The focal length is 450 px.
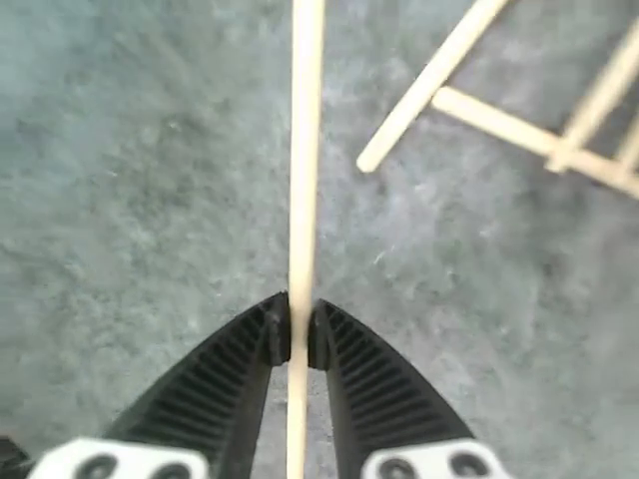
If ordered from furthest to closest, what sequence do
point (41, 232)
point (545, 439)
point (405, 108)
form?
point (545, 439) → point (41, 232) → point (405, 108)

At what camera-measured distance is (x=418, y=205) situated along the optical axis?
0.444 feet

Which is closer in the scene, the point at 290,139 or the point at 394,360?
the point at 394,360

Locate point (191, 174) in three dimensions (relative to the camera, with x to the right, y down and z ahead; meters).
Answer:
(-0.040, -0.019, 0.131)

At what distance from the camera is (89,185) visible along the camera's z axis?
0.13 meters

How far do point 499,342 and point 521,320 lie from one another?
0.01 metres

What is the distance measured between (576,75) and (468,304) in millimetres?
75

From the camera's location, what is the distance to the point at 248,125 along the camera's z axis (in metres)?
0.12

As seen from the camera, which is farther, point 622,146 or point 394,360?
point 622,146

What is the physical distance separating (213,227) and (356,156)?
49 mm

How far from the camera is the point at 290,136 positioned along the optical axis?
0.414 ft

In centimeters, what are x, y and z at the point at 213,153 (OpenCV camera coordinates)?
(-3.3, -2.5, 12.9)

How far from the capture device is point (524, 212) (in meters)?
0.14

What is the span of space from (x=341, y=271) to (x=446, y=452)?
7.6cm

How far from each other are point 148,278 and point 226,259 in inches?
1.07

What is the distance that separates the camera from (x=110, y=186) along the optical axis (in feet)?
0.44

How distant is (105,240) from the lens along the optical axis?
14.2 centimetres

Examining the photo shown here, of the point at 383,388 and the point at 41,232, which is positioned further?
the point at 41,232

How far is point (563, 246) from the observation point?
0.14 m

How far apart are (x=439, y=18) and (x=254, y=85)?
0.164ft

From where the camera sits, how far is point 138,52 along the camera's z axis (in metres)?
0.12

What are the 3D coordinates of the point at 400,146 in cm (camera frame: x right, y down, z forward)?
(2.0, -2.7, 12.7)

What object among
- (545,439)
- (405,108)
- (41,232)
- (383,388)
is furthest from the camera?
(545,439)
